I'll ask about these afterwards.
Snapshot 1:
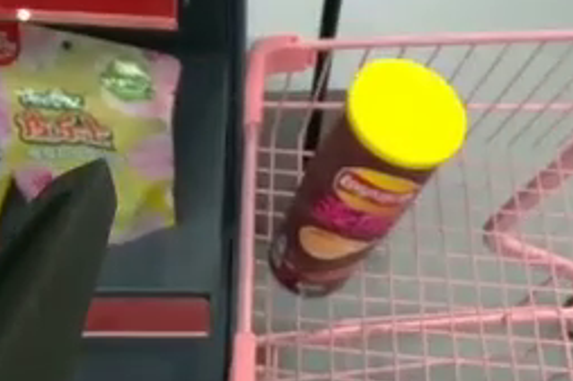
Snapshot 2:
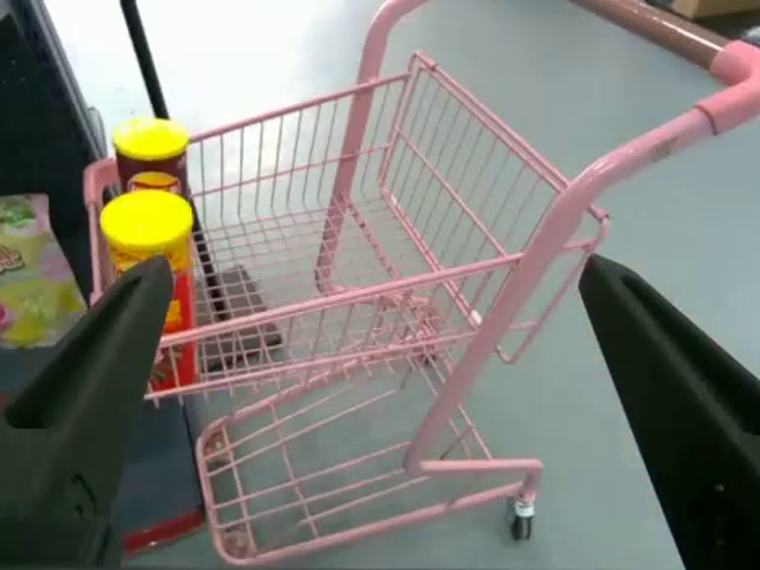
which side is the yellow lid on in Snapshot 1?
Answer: Right.
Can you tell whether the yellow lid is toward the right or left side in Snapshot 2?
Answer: Left.
